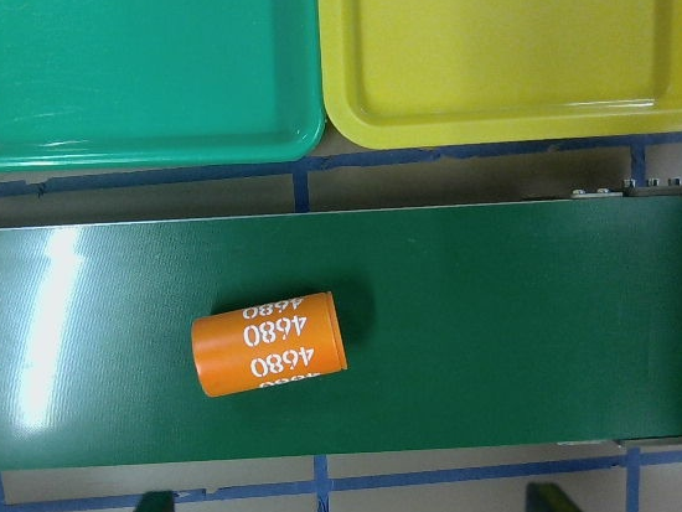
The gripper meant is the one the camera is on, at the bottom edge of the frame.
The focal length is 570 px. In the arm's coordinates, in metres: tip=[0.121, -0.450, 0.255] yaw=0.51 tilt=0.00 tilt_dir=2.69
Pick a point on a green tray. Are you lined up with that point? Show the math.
Green tray: pixel (46, 81)
Going straight down, the gripper lands at: (327, 372)
Offset right in the image ≈ -0.184 m
Offset up in the image ≈ 0.182 m
Image right, in the arm's axes = (cos(yaw), sin(yaw)) = (cos(0.51), sin(0.51)) = (0.873, 0.488)
Image up, in the arm's axes = (-sin(yaw), cos(yaw)) = (-0.488, 0.873)
Move = offset right × image right + offset up × image up = -0.184 × (0.873, 0.488) + 0.182 × (-0.488, 0.873) = (-0.249, 0.069) m
Goal = tip + move = (0.121, -0.450) + (-0.249, 0.069) = (-0.128, -0.381) m
Length of the move = √((-0.249)² + 0.069²) = 0.258 m
Lined up (within 0.02 m)? 0.258 ≥ 0.02, so no
